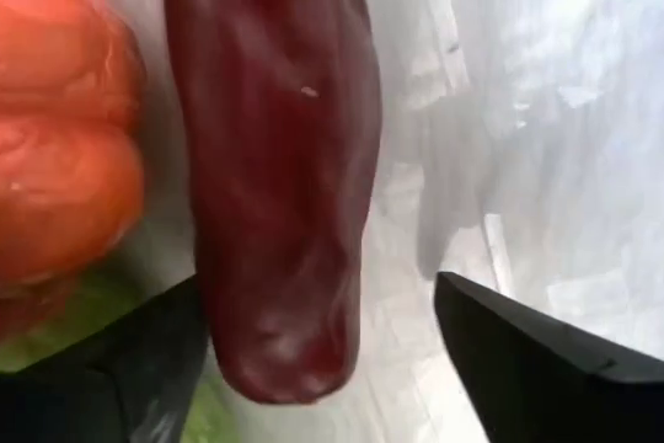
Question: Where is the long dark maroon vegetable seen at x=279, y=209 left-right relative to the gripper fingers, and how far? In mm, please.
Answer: left 11 mm

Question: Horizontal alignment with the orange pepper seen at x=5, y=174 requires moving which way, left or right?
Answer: left

